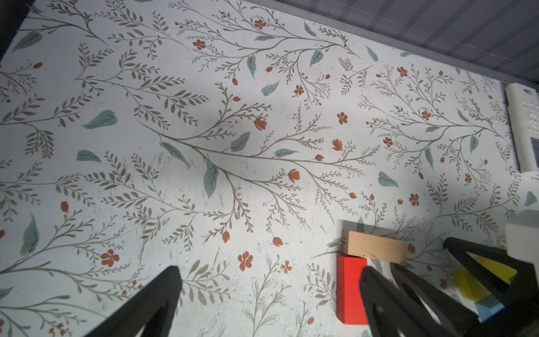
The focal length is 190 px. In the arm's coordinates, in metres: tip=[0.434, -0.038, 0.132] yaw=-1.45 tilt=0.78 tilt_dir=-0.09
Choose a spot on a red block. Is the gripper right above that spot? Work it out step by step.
Red block: pixel (351, 264)
Where the gripper would land: (247, 249)
Error right in the picture ≈ 0.111 m
Error up in the picture ≈ -0.015 m
Picture right, in the arm's axes = (cos(yaw), sin(yaw)) = (cos(-1.45), sin(-1.45)) = (0.121, -0.993)
Picture up, in the arm's axes = (-sin(yaw), cos(yaw)) = (0.993, 0.121)
Move = error right * picture right + error up * picture up = 0.111 * (0.121, -0.993) + (-0.015) * (0.993, 0.121) = (-0.001, -0.112) m
New position = tip + move = (0.434, -0.038) + (-0.001, -0.112) = (0.433, -0.150) m
Distance to move = sqrt((-0.001)^2 + (-0.112)^2) = 0.112 m
Lined up (within 0.02 m)? 0.112 >= 0.02, so no
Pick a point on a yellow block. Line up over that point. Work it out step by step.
Yellow block: pixel (474, 291)
Where the gripper would land: (247, 249)
Error right in the picture ≈ 0.274 m
Error up in the picture ≈ -0.050 m
Picture right, in the arm's axes = (cos(yaw), sin(yaw)) = (cos(-1.45), sin(-1.45)) = (0.121, -0.993)
Picture up, in the arm's axes = (-sin(yaw), cos(yaw)) = (0.993, 0.121)
Move = error right * picture right + error up * picture up = 0.274 * (0.121, -0.993) + (-0.050) * (0.993, 0.121) = (-0.016, -0.278) m
New position = tip + move = (0.434, -0.038) + (-0.016, -0.278) = (0.418, -0.316) m
Distance to move = sqrt((-0.016)^2 + (-0.278)^2) = 0.278 m
Lined up before moving (within 0.02 m)? 0.278 >= 0.02, so no
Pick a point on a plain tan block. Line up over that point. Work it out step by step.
Plain tan block: pixel (362, 245)
Where the gripper would land: (247, 249)
Error right in the picture ≈ 0.128 m
Error up in the picture ≈ 0.003 m
Picture right, in the arm's axes = (cos(yaw), sin(yaw)) = (cos(-1.45), sin(-1.45)) = (0.121, -0.993)
Picture up, in the arm's axes = (-sin(yaw), cos(yaw)) = (0.993, 0.121)
Move = error right * picture right + error up * picture up = 0.128 * (0.121, -0.993) + 0.003 * (0.993, 0.121) = (0.018, -0.127) m
New position = tip + move = (0.434, -0.038) + (0.018, -0.127) = (0.452, -0.165) m
Distance to move = sqrt(0.018^2 + (-0.127)^2) = 0.128 m
Lined up before moving (within 0.02 m)? 0.128 >= 0.02, so no
